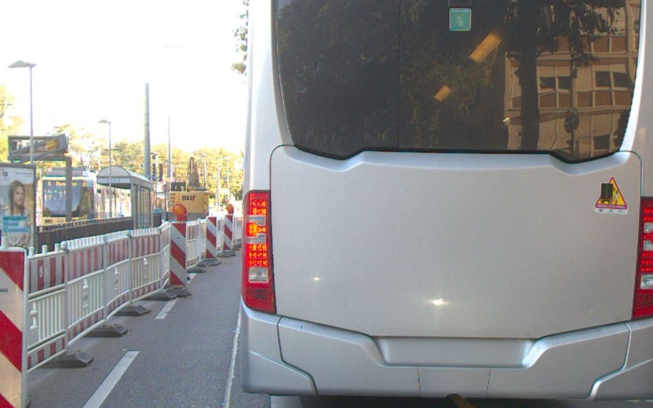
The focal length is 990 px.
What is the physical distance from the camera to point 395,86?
18.8ft

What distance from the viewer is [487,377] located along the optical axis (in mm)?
5703

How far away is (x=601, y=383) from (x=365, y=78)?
2.16 m

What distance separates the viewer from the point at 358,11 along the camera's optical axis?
5.69 m

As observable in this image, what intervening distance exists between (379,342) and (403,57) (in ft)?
5.18

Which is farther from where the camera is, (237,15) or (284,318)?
(237,15)

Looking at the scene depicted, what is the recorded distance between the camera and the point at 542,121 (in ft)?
18.6

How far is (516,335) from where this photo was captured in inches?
225

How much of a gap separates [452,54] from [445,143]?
0.49 m

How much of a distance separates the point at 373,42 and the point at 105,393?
390 centimetres

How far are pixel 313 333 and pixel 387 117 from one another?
1256 millimetres

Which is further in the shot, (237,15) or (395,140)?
(237,15)

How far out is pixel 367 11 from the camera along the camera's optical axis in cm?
571

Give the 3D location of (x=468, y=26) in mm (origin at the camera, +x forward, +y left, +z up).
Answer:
(5686, -820, 973)

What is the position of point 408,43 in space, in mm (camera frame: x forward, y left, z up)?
(5709, -475, 884)

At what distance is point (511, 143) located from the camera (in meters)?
5.68

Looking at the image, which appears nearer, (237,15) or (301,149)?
(301,149)

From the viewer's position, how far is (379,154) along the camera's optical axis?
18.8 feet

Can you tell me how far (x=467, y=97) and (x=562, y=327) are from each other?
137cm

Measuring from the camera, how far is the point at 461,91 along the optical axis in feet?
18.7

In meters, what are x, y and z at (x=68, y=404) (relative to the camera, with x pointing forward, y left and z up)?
(7.28, 1.88, -1.39)
